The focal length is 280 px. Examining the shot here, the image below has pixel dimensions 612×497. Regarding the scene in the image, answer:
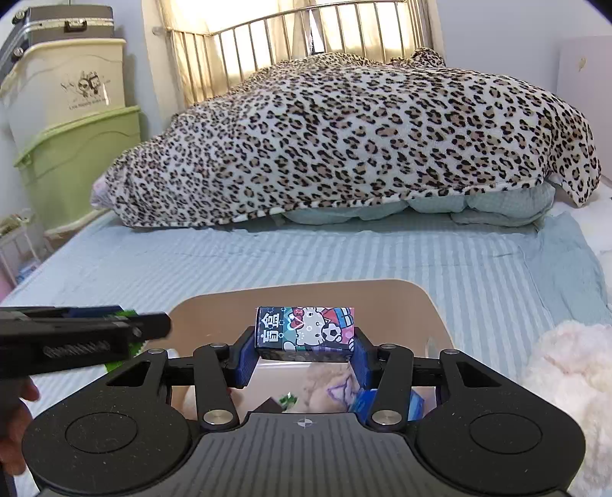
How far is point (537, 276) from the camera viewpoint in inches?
15.59

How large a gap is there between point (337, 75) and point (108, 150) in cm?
113.8

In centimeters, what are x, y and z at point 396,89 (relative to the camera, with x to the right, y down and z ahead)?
(19.4, -37.5, 49.1)

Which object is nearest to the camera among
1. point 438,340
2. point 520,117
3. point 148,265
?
point 438,340

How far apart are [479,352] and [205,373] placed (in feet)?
1.158

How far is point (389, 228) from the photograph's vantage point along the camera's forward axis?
62.2 cm

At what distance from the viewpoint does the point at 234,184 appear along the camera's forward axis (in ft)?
2.103

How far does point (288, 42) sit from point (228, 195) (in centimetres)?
150.3

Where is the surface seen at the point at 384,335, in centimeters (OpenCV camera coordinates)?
(9.6, 8.0, 32.7)

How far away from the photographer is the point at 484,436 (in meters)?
0.045

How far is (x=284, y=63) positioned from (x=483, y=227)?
1.388 m

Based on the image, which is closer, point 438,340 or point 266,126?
point 438,340

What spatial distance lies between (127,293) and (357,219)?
562 millimetres

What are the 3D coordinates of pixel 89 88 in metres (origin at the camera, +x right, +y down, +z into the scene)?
(-0.989, -0.830, 0.833)

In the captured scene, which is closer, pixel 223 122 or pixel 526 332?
pixel 526 332

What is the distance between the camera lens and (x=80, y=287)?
585 millimetres

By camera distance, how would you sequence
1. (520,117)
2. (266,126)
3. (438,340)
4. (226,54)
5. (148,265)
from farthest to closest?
(226,54), (148,265), (266,126), (520,117), (438,340)

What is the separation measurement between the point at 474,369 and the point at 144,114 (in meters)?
1.754

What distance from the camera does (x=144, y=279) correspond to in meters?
0.579

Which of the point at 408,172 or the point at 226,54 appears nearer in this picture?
the point at 408,172

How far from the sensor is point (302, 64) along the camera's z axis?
116.0cm

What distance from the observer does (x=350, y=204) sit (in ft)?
1.955

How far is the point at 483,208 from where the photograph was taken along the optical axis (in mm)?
543
